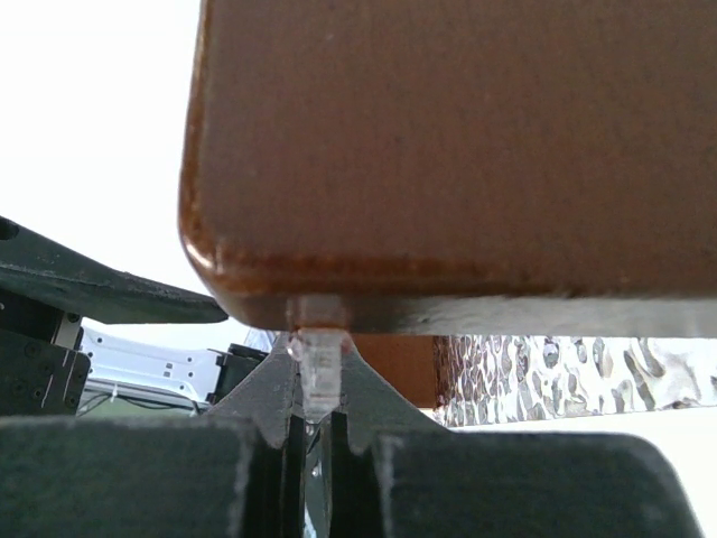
In terms of distance from the camera, does the spot at pixel (10, 454) exceed the spot at pixel (281, 183)?
no
Find the distance between the spot at pixel (285, 122) and the camera.
7.9 cm
Please tell me the depth of the spot at pixel (655, 317) as seen from the camera.
8.8 cm
depth of the spot at pixel (208, 90)
8.0 cm
What's the camera depth reading for the spot at pixel (98, 230)?
81.3 cm
What's the camera depth reading for the spot at pixel (84, 127)?
74.9 cm
